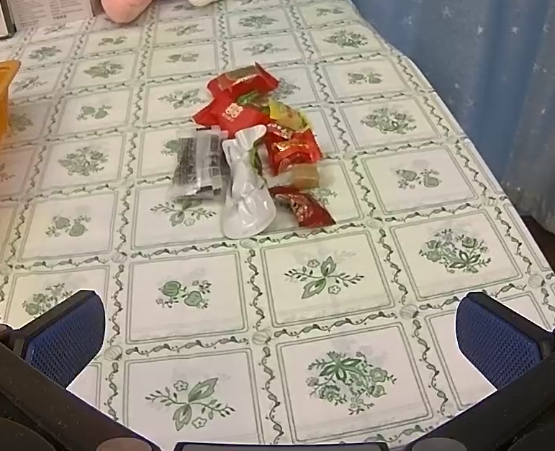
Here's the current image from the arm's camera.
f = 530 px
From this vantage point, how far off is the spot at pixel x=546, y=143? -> The estimated depth of the spot at pixel x=546, y=143 from the camera is 1.247 metres.
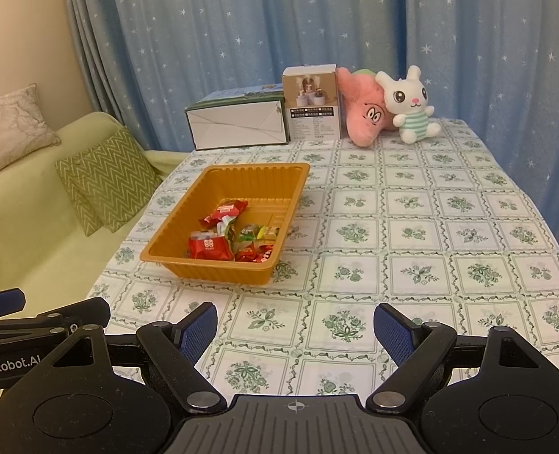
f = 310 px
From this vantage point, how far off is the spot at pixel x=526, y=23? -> The estimated depth of the spot at pixel x=526, y=23 from the camera is 0.562 metres.
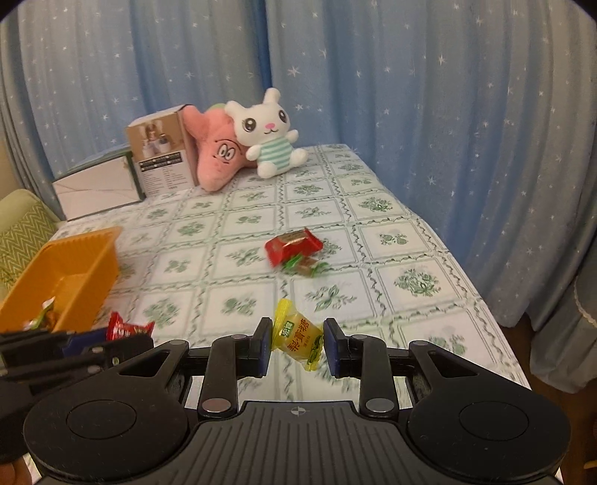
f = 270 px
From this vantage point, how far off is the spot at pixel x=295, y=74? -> The estimated depth of the spot at pixel x=295, y=74 from the camera is 0.615 metres.
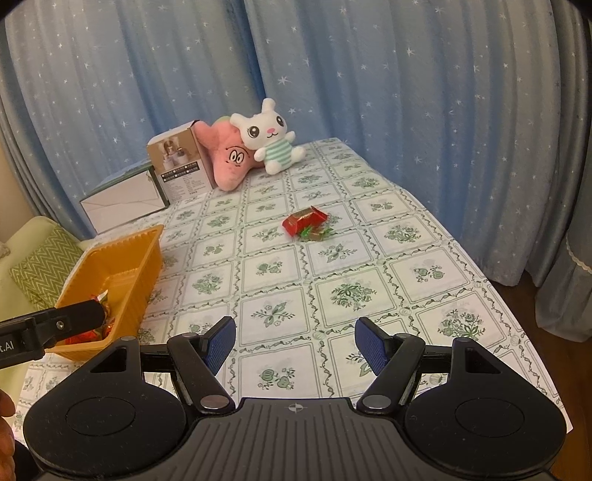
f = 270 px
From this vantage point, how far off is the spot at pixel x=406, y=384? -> The estimated depth of the spot at pixel x=406, y=384 from the camera is 0.063 metres.
